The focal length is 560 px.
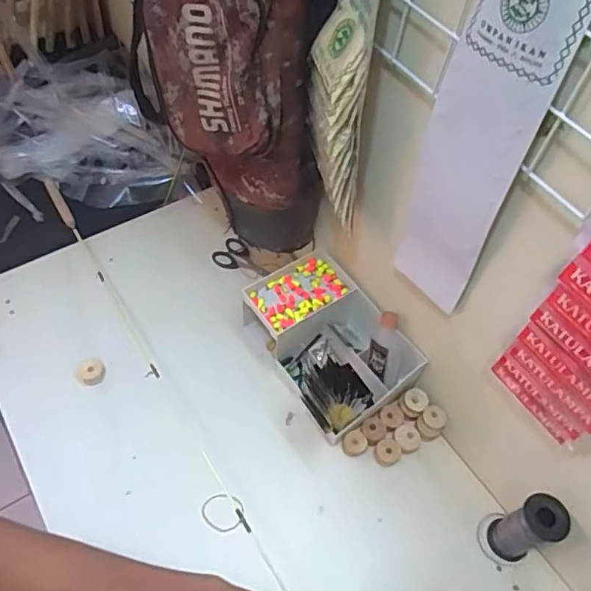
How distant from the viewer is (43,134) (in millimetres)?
1011

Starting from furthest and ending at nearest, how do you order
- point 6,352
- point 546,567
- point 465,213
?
point 6,352, point 546,567, point 465,213

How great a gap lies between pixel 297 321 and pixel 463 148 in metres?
0.35

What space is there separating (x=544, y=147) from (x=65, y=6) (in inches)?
45.24

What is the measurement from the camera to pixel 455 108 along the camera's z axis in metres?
0.48

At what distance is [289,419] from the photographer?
77.7cm

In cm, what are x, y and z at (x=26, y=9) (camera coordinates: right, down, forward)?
(-57.2, -60.8, 113.5)

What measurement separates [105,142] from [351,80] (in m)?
0.63

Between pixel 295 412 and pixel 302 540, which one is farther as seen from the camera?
pixel 295 412

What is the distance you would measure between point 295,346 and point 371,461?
187 millimetres

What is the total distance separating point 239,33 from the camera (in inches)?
21.98

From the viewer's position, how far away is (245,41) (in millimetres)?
565

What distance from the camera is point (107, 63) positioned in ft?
3.62

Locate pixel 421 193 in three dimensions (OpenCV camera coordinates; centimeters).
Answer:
(12.9, -10.6, 57.6)

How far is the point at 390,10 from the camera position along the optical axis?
521 millimetres

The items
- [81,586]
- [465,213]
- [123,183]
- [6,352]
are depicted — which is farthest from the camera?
[123,183]

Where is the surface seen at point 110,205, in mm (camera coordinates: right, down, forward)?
(-329, -160, 966)

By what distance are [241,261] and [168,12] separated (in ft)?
1.39

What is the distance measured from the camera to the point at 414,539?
710 millimetres

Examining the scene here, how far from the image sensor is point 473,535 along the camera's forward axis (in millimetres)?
710

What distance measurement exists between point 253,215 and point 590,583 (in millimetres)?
607

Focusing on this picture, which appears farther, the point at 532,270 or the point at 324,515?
the point at 324,515

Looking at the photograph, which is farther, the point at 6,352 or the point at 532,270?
the point at 6,352
